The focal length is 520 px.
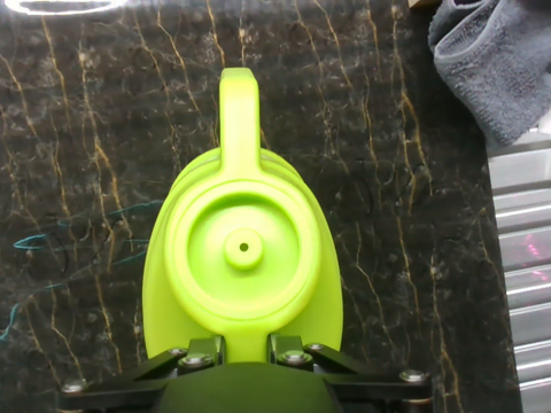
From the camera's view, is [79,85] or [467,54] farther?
[79,85]

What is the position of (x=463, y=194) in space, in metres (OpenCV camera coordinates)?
(0.185, -0.012, 0.522)

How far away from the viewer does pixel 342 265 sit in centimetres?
51.2

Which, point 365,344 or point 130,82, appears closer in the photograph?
point 130,82

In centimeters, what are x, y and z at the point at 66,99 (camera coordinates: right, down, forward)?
(-19.1, -9.8, 46.6)

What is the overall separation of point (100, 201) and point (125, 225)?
3.2 cm

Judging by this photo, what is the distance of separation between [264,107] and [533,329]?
356 millimetres

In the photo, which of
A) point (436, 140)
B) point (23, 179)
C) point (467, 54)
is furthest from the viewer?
point (436, 140)

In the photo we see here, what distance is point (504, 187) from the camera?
1.736 feet

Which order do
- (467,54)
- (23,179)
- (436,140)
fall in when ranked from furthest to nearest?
(436,140) → (23,179) → (467,54)

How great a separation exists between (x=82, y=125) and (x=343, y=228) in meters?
0.27

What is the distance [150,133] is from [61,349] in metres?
0.22

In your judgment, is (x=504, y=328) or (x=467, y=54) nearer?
(x=467, y=54)

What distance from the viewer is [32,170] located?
466 mm

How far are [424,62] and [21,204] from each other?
0.40 metres

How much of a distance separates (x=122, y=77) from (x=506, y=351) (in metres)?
0.47

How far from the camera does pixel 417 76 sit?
0.51 metres

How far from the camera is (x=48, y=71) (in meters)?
0.46

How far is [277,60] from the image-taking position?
0.49m

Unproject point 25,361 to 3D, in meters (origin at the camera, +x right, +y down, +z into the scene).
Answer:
(-0.232, 0.145, 0.477)

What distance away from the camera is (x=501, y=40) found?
1.493ft

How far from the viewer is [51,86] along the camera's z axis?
0.46 m

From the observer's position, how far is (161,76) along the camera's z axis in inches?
18.72
